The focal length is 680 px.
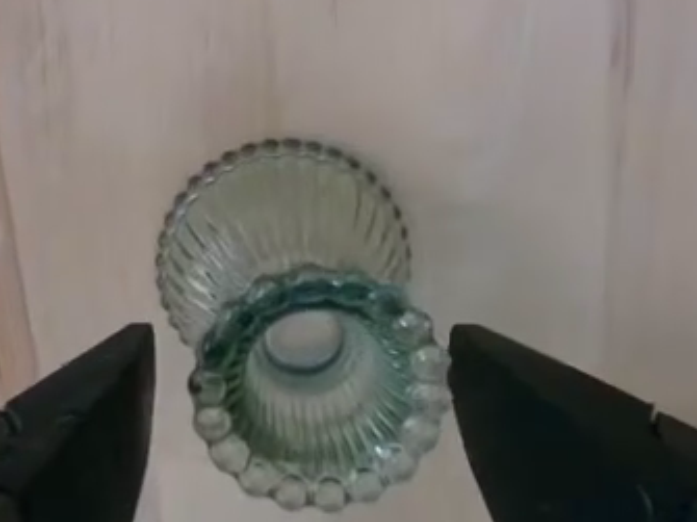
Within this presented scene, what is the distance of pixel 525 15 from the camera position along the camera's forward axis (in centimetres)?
18.7

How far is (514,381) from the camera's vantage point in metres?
0.087

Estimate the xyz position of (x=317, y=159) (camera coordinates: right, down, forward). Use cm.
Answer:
(-0.9, -2.8, 18.3)

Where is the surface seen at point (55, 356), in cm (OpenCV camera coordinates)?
(-8.6, 2.8, 18.7)

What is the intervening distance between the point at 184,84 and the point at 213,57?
0.035 feet

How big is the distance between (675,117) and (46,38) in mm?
172

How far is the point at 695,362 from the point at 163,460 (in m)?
0.161

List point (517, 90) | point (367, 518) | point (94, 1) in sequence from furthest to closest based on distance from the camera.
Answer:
point (367, 518) → point (517, 90) → point (94, 1)

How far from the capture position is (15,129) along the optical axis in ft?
0.563

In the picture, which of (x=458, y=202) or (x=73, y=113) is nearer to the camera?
(x=73, y=113)

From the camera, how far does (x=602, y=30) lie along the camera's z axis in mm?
191

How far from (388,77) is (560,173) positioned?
55mm

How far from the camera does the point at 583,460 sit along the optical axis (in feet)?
0.241

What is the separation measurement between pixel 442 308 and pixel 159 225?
3.32 inches

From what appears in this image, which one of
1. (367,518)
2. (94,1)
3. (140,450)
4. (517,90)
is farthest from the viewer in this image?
(367,518)

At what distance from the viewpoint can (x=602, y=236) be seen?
204 millimetres

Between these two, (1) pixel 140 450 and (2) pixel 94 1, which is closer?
(1) pixel 140 450

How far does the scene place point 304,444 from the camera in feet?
0.307

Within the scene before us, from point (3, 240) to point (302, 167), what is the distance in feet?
0.284

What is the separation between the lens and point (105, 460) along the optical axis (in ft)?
0.251

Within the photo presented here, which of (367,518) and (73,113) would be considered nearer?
(73,113)

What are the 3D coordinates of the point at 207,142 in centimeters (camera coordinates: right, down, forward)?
(-3.9, -3.2, 18.0)

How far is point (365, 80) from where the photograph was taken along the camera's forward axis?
0.603ft
